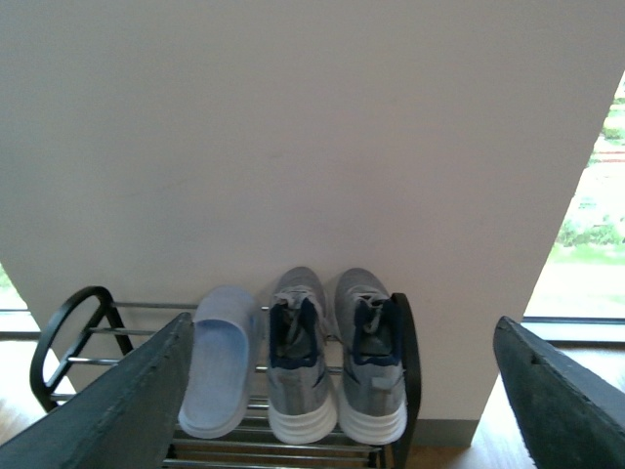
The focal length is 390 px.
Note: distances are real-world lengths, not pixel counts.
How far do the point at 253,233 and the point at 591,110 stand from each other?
1.546 ft

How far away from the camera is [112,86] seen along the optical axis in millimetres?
483

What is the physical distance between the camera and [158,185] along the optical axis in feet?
1.80

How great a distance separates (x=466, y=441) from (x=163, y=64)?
0.99 meters

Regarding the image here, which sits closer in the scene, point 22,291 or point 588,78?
point 588,78

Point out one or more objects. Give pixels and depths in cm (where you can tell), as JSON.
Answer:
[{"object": "sneakers", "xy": [301, 362], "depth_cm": 44.1}, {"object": "rack", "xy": [68, 323]}, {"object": "slide", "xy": [220, 371], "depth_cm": 49.4}]

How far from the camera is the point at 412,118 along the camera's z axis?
19.34 inches

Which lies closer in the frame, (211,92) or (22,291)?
(211,92)

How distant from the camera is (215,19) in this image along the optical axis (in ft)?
1.44

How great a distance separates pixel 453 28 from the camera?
43.9 cm

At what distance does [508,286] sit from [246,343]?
415 millimetres

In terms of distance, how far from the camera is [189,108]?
49.3cm

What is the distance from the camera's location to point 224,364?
19.69 inches

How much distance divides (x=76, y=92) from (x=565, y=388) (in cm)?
58.1

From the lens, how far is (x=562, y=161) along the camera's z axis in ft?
1.68

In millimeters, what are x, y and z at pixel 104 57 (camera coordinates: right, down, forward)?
(-252, -220, 465)

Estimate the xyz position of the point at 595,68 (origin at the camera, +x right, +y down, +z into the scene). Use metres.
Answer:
(0.335, -0.202, 0.458)
